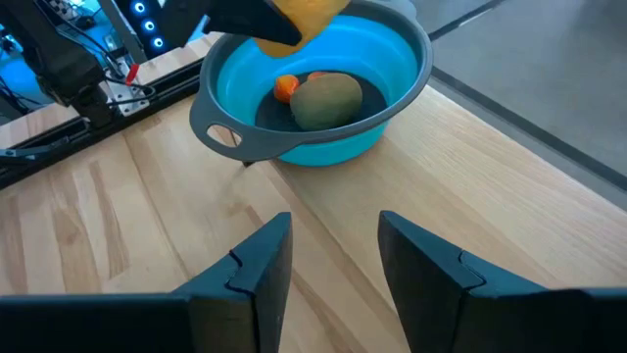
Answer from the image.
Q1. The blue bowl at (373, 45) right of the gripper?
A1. Yep.

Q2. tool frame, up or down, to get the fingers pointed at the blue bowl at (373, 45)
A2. You'd move up.

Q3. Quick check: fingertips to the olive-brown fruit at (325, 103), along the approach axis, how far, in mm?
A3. 197 millimeters from the fingertips.

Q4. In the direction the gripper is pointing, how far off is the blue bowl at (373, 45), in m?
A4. 0.261 meters ahead.

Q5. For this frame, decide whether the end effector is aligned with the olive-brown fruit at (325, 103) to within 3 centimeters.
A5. Yep.

